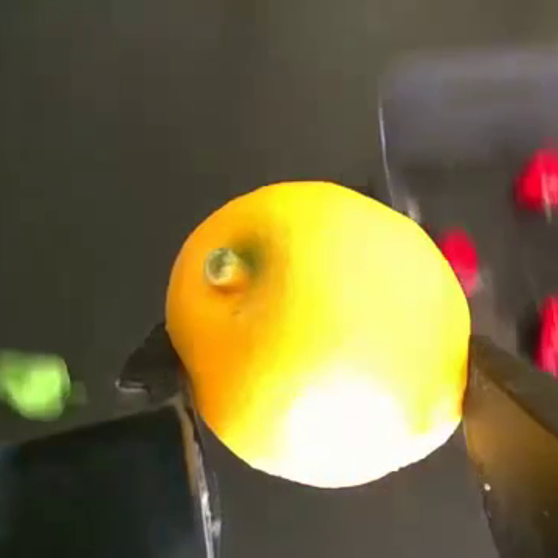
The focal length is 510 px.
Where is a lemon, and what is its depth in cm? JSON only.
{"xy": [320, 309], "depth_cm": 8.0}
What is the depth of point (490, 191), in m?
0.337
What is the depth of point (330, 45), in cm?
37.6
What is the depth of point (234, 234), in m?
0.089
